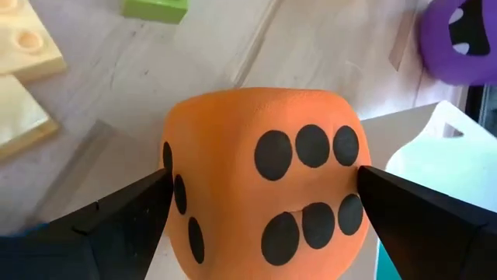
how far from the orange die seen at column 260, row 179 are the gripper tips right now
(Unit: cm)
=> 3 centimetres
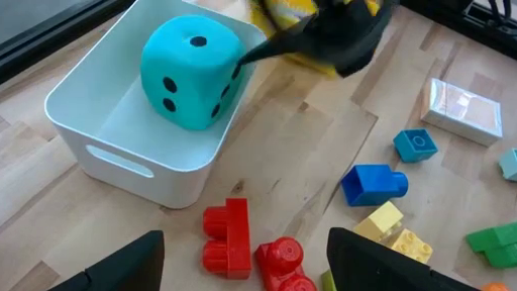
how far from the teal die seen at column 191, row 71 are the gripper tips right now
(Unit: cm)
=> 22 centimetres
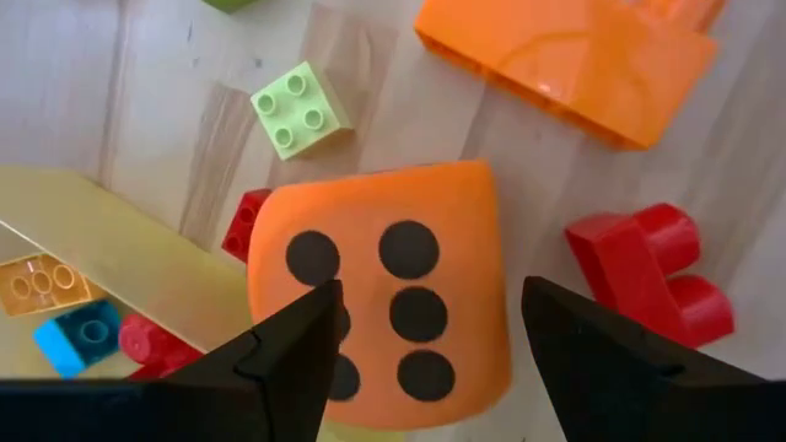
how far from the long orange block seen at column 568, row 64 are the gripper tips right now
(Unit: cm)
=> 9 centimetres
